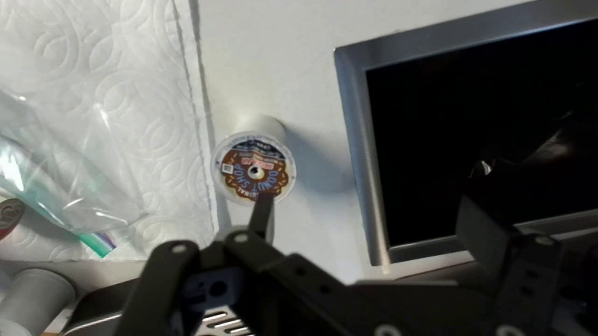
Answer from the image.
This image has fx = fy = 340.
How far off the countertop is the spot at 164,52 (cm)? 0.0
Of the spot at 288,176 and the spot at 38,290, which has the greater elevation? spot at 288,176
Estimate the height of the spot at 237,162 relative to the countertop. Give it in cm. 4.5
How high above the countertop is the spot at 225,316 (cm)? 4.0
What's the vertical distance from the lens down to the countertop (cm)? 21.4
